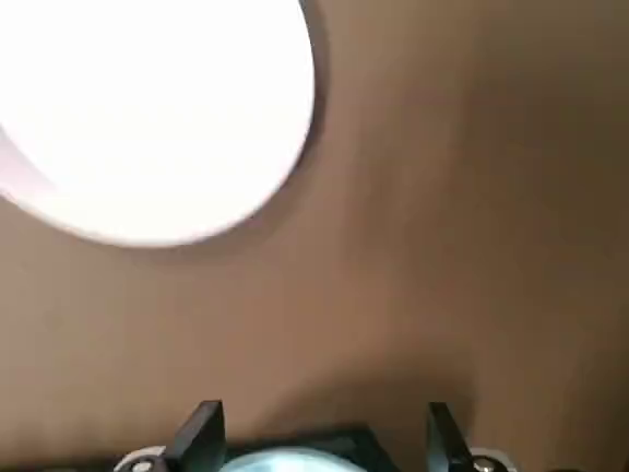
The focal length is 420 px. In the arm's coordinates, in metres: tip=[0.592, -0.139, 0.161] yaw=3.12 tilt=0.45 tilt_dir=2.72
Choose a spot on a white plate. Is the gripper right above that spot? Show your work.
White plate: at (156, 117)
Spot straight below the gripper: (247, 286)
Offset right in the picture ≈ -0.043 m
Offset up in the picture ≈ 0.109 m
Picture right, in the arm's axes = (cos(yaw), sin(yaw)) = (cos(3.12), sin(3.12)) = (-1.000, 0.022)
Picture up, in the arm's axes = (-sin(yaw), cos(yaw)) = (-0.022, -1.000)
Move = offset right × picture right + offset up × picture up = -0.043 × (-1.000, 0.022) + 0.109 × (-0.022, -1.000) = (0.041, -0.110) m
Target = tip + move = (0.592, -0.139) + (0.041, -0.110) = (0.633, -0.249) m
Length of the move = √(0.041² + (-0.110)²) = 0.117 m
Lined up (within 0.02 m)? 0.117 ≥ 0.02, so no
